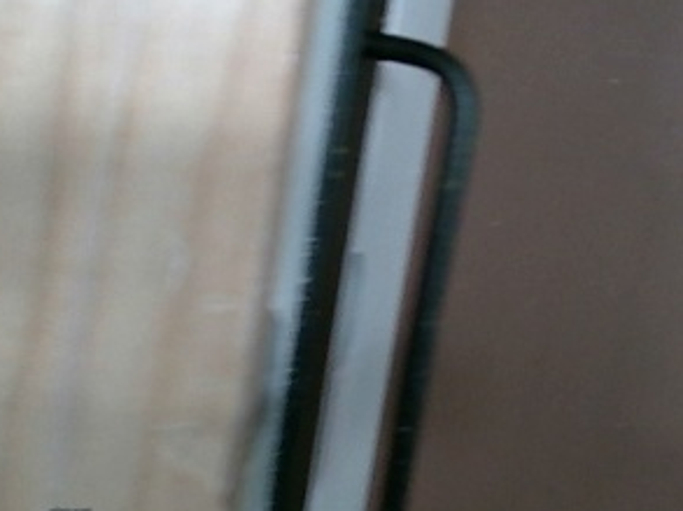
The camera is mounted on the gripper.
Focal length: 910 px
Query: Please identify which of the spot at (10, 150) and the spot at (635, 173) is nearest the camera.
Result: the spot at (10, 150)
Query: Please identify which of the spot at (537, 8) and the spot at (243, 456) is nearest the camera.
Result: the spot at (243, 456)
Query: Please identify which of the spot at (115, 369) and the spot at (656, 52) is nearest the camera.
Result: the spot at (115, 369)
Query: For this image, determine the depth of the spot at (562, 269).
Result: 383mm
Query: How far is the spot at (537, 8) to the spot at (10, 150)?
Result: 240mm
